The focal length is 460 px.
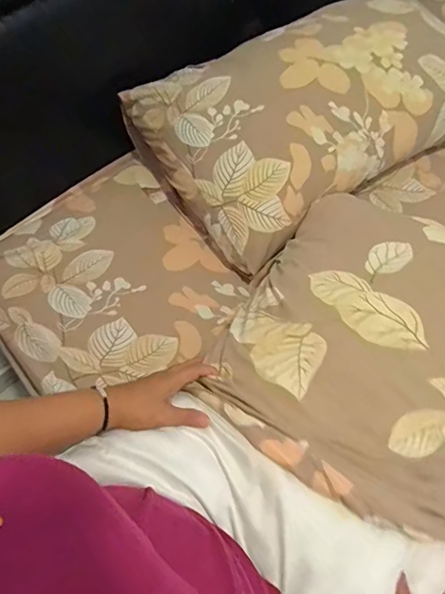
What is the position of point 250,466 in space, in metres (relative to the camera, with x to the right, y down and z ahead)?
(0.028, 0.165, 0.455)

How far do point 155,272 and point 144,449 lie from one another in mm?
390

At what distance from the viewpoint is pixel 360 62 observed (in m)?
0.777

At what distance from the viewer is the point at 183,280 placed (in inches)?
31.70

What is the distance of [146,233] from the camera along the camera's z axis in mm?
840

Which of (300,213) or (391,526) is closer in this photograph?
(391,526)

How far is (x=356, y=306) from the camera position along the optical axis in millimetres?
575

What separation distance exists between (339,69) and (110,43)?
16.88 inches

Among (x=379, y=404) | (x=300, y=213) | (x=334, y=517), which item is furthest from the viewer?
(x=300, y=213)

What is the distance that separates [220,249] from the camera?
2.624 feet

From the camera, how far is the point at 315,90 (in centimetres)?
75.8

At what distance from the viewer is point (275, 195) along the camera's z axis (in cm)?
74.0

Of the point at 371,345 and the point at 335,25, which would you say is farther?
the point at 335,25

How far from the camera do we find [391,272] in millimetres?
600

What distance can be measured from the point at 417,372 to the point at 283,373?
154 millimetres

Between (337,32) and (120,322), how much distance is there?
63.8 centimetres

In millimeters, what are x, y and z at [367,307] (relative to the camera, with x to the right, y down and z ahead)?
(181, 13, 571)

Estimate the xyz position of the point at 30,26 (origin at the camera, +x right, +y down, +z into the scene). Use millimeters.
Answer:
(-294, -415, 702)

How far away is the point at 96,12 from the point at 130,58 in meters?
0.140

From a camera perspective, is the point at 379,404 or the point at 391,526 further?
the point at 379,404

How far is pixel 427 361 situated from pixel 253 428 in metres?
0.222

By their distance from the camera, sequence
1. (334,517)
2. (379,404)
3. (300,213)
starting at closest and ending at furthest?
1. (334,517)
2. (379,404)
3. (300,213)

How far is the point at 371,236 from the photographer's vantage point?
2.115 feet
